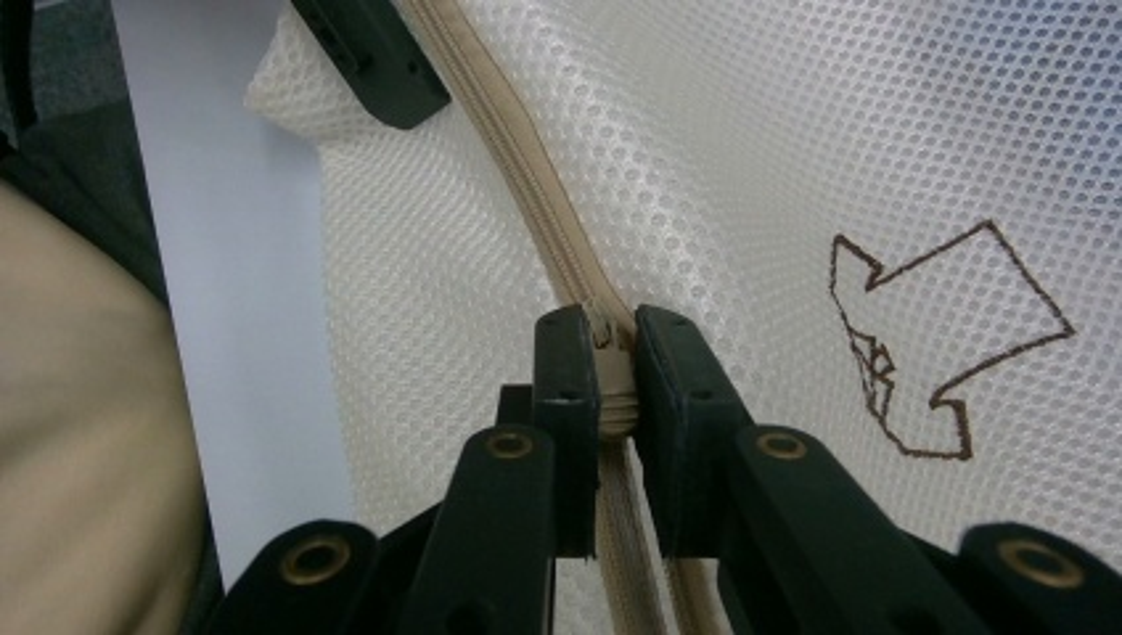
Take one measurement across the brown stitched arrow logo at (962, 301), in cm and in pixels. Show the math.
Actual size ≈ 5.4 cm
Edges: (861, 379), (1020, 257)
Apparent size = √((1020 − 861)² + (379 − 257)²) = 200 px
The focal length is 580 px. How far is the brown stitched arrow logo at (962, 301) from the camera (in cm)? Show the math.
Depth = focal length × actual size ÷ apparent size = 580 × 5.4 ÷ 200 = 15.7 cm
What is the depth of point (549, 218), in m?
0.101
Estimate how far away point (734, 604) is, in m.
0.069
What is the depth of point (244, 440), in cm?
15.5
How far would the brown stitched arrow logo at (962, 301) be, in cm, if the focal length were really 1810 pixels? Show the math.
Depth = focal length × actual size ÷ apparent size = 1810 × 5.4 ÷ 200 = 48.9 cm
